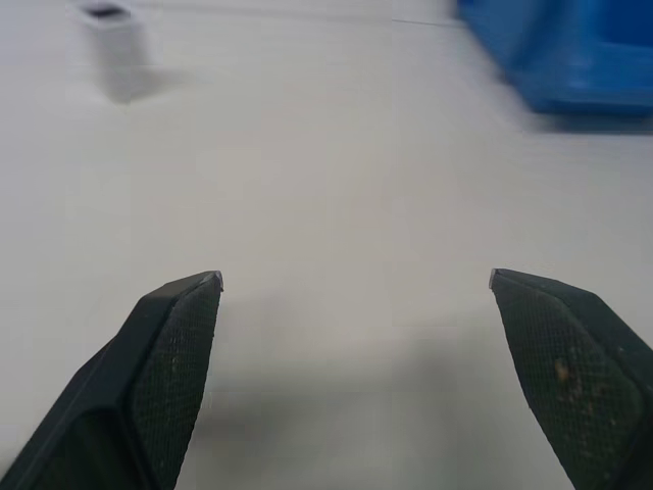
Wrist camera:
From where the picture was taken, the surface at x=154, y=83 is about 20.7 cm away.
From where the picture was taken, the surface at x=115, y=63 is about 19.1 cm away.
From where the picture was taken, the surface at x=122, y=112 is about 19.1 cm away.
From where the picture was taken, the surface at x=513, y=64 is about 24.3 cm away.
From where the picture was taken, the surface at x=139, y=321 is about 7.0 cm away.
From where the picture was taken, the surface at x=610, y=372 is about 6.1 cm away.
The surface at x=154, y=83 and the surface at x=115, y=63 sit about 2.0 cm from each other.
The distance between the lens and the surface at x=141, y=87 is 20.4 cm.
